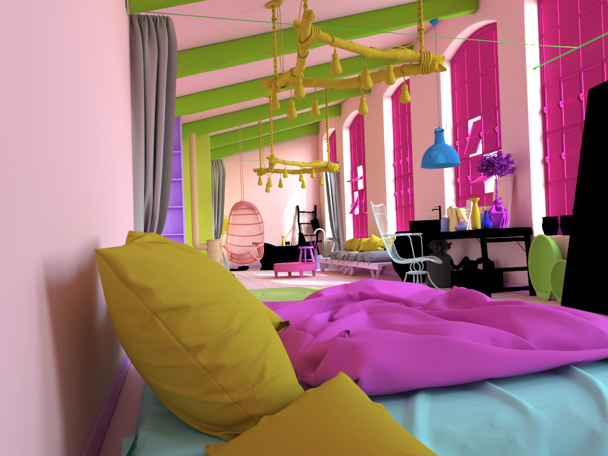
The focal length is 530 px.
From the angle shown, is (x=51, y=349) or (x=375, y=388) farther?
(x=375, y=388)

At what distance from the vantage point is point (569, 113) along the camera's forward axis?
5965mm

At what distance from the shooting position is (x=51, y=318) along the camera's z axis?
133cm

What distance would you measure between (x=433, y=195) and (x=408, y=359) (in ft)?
23.6

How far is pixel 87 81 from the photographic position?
2.05 meters

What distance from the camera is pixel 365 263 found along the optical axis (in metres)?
9.52

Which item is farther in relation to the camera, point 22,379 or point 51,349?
point 51,349

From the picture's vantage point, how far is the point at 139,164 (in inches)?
173

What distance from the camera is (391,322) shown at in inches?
90.6

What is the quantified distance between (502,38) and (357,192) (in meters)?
6.68

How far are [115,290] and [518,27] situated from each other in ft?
21.5

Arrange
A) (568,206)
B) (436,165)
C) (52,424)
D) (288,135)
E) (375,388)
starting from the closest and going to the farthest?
(52,424) → (375,388) → (568,206) → (436,165) → (288,135)

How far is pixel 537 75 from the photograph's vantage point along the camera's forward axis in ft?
20.9

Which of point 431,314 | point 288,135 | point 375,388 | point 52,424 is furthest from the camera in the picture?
point 288,135

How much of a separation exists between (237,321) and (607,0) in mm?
5750

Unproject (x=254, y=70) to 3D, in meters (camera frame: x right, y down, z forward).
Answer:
(-0.75, -2.48, 7.99)

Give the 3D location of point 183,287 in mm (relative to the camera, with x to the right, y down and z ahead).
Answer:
(-321, 141, 1398)

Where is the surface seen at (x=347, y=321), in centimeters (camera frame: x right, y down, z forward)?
(19, 38, 227)

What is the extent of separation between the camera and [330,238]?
46.7 ft

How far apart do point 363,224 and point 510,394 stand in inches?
426

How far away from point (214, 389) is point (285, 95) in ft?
31.2

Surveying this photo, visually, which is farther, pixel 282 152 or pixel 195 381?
pixel 282 152

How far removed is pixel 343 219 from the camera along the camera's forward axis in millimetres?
13216
